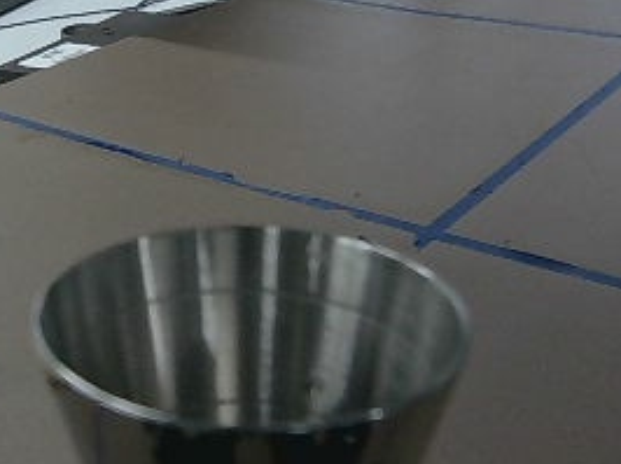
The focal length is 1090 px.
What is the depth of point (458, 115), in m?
0.75
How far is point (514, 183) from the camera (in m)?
0.64
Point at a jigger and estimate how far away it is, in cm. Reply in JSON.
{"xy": [253, 376], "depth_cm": 15.3}
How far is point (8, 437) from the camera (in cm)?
43.7
